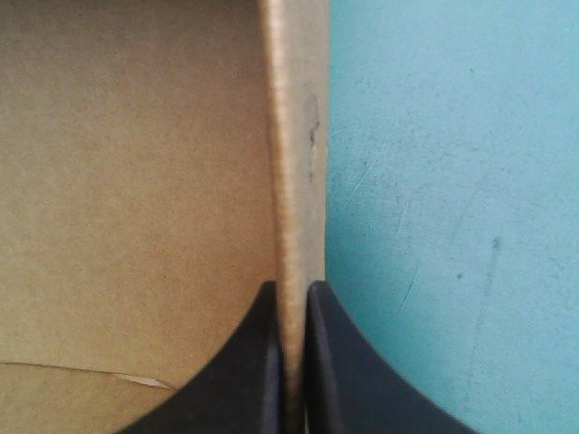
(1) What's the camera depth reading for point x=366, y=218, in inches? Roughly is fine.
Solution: Its depth is about 15 inches.
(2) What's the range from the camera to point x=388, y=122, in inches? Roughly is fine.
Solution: Maybe 15 inches.
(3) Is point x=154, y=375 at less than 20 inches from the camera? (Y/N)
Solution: Y
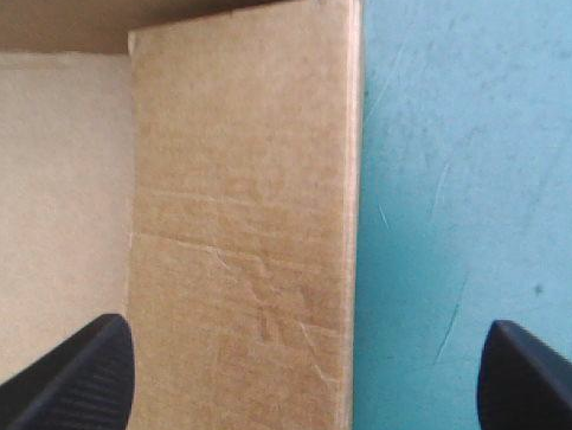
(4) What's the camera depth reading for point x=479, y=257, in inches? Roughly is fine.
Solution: Its depth is about 10 inches.
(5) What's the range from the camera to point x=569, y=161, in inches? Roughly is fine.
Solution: Maybe 10 inches.
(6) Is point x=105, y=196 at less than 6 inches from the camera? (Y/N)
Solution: N
